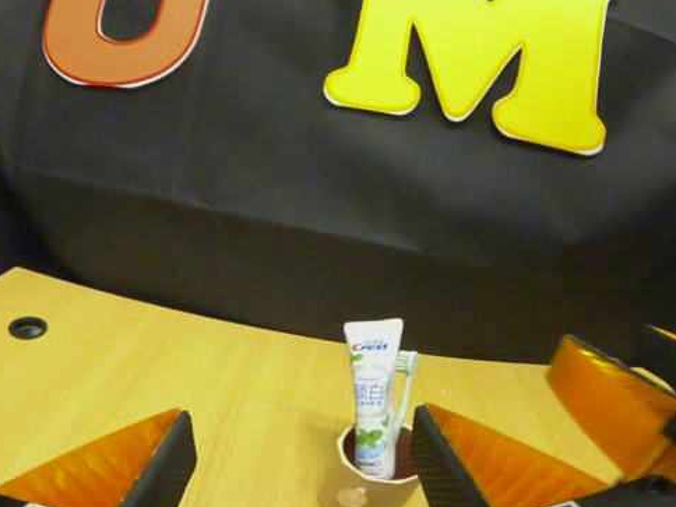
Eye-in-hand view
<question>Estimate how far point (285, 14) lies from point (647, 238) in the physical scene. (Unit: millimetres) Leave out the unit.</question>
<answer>557</answer>
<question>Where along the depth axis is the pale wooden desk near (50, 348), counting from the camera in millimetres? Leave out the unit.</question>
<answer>423</answer>
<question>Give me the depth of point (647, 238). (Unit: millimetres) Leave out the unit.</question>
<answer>496</answer>
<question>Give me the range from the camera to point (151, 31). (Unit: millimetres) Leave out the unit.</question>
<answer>446</answer>
